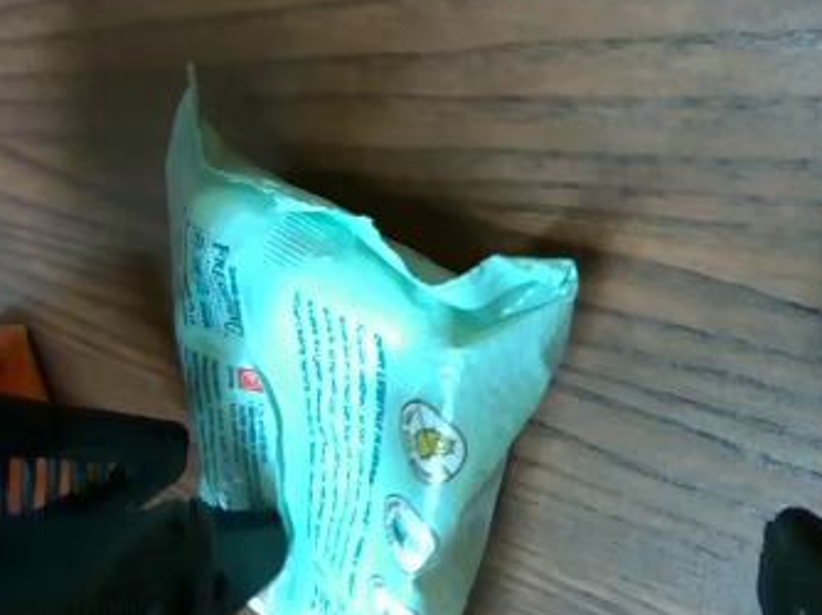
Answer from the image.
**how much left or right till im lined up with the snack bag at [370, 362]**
left by 0.8 inches

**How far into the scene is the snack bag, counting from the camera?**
4.9 inches

